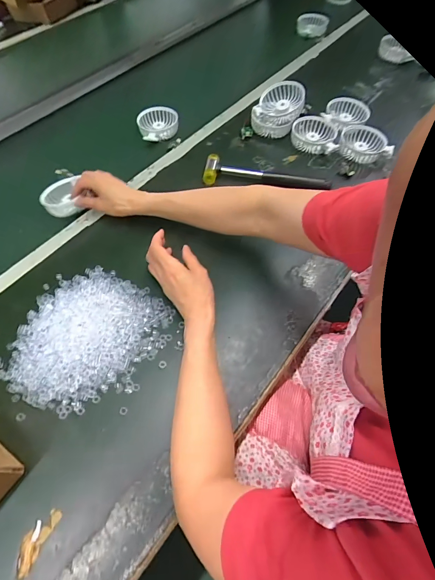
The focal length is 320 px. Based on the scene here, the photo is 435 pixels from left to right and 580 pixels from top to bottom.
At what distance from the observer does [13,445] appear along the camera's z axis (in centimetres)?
38.9

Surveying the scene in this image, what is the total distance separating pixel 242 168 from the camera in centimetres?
61.4

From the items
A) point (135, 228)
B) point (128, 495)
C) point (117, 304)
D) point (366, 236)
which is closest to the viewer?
point (366, 236)

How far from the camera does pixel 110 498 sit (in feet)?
1.184

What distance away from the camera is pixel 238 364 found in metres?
0.441

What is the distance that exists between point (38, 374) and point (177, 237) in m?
0.282

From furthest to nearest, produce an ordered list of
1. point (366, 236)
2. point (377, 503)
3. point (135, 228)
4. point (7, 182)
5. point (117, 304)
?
point (7, 182) → point (135, 228) → point (117, 304) → point (366, 236) → point (377, 503)

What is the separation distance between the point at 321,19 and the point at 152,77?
59.0 cm

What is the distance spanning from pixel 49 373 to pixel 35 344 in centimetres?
4.8

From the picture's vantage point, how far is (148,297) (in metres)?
0.486

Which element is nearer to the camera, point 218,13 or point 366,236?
point 366,236

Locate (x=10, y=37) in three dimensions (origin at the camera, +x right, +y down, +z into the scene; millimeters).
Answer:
(-667, -816, 1034)

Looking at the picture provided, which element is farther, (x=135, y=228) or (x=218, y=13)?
(x=218, y=13)

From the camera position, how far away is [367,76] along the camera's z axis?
0.820 m

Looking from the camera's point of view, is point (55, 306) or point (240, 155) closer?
point (55, 306)

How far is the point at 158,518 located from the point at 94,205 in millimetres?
471

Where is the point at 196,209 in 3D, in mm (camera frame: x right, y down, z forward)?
(-32, -123, 493)

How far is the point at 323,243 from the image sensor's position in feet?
1.200

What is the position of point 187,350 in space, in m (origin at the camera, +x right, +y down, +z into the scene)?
(-0.039, 0.076, 0.407)

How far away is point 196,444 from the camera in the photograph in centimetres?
33.8

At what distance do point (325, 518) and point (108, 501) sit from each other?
272mm

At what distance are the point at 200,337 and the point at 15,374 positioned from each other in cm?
24.7

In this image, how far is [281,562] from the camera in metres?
0.189
